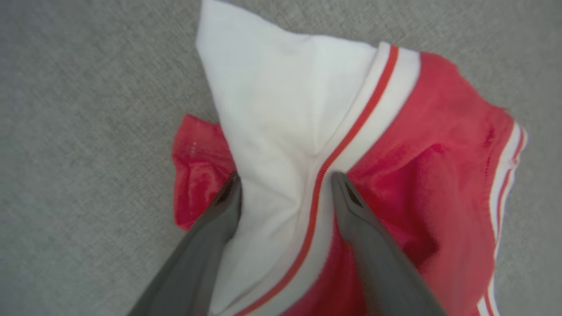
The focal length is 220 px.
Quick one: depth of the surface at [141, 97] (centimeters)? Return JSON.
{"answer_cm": 8.7}
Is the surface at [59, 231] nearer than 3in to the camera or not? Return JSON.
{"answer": false}
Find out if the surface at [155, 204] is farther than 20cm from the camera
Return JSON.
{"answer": false}
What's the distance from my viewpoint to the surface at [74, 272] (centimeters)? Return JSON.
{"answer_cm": 9.7}
